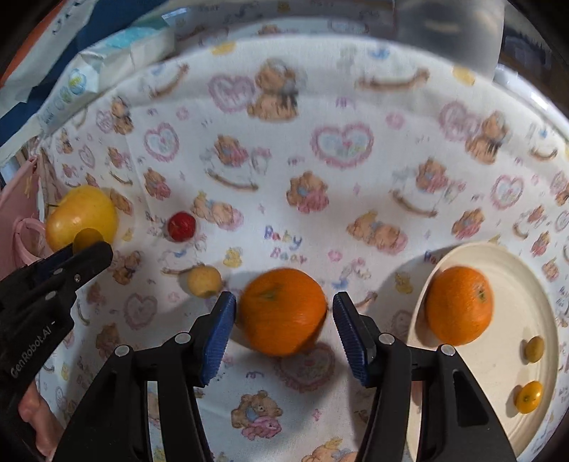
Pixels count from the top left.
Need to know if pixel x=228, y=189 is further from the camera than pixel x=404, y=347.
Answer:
Yes
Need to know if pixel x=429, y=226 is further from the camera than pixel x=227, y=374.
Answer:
Yes
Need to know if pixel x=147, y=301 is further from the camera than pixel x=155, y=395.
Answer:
Yes
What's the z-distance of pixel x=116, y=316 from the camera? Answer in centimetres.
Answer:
~13.5 centimetres
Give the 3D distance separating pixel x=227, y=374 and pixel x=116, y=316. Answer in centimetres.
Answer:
~11.0 centimetres
